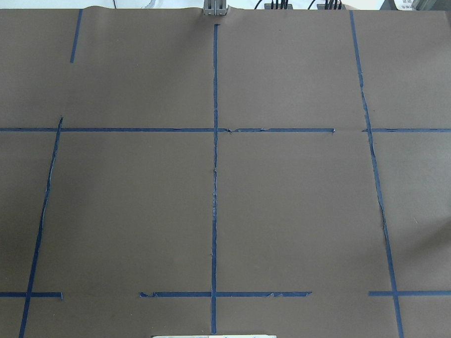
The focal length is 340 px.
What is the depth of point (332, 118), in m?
0.912
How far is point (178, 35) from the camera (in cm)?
100.5
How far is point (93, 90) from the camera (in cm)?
93.6
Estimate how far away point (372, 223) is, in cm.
81.6
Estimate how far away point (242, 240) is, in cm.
79.8
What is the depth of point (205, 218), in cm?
81.8
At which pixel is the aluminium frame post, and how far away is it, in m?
(214, 4), 0.990 m
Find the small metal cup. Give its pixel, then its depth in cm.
(422, 2), 107.4 cm
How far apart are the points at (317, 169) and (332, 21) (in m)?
0.483
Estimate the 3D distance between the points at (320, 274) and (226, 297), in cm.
21.6
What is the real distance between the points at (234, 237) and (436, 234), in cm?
47.4
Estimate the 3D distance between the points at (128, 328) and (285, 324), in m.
0.335
